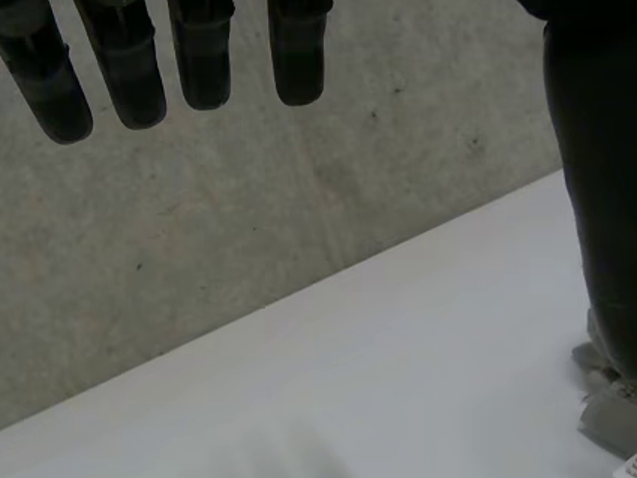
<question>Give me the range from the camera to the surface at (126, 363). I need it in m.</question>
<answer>0.63 m</answer>
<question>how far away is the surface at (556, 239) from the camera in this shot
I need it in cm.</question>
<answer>60 cm</answer>
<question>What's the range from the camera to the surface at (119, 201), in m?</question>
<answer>0.62 m</answer>
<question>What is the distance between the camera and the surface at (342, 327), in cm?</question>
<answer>56 cm</answer>
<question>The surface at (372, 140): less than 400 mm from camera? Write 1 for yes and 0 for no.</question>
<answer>0</answer>
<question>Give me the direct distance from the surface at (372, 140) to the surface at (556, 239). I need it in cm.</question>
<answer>23 cm</answer>
